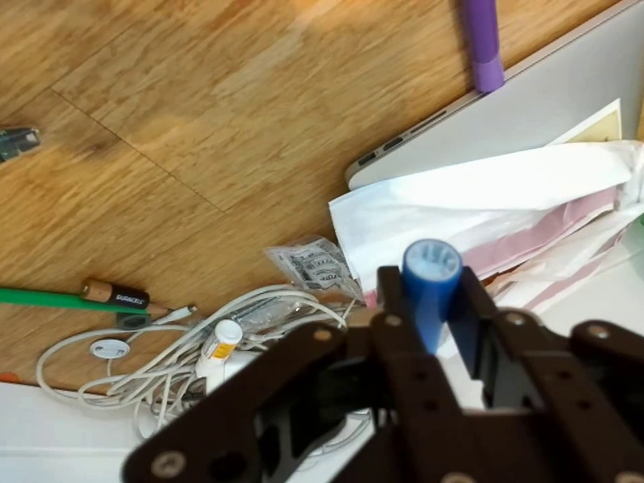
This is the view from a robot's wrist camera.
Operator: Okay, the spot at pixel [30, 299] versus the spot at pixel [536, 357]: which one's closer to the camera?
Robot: spot at pixel [536, 357]
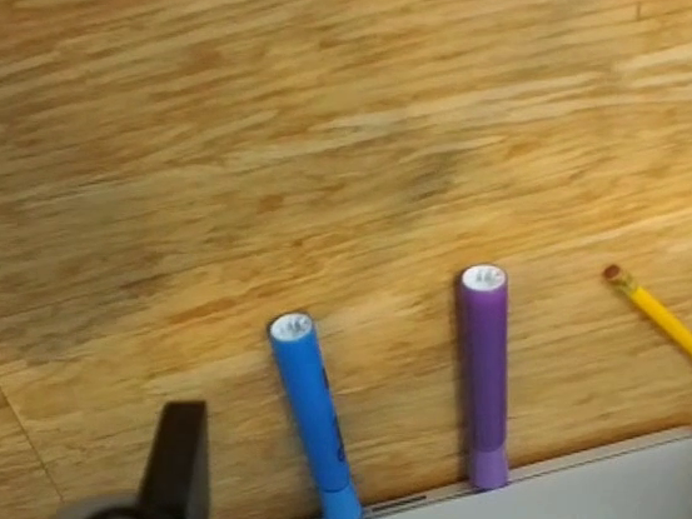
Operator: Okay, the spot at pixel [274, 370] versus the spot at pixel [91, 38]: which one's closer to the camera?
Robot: spot at pixel [91, 38]
